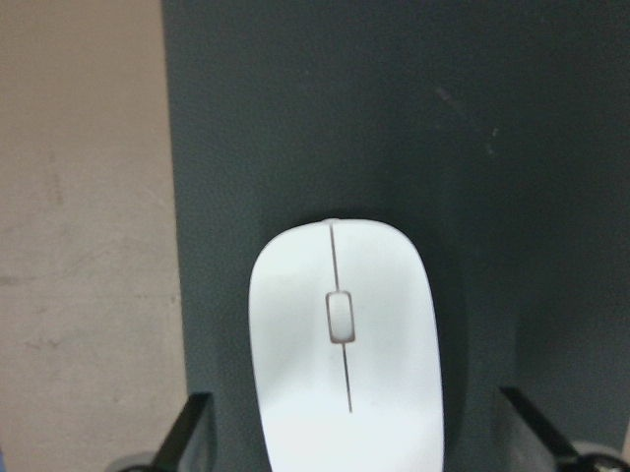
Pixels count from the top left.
Checking: how far is the mouse from my camera right now?
~5.3 inches
what correction lines the end effector up with the mouse? horizontal and vertical
left: 0.1 inches, up: 1.2 inches
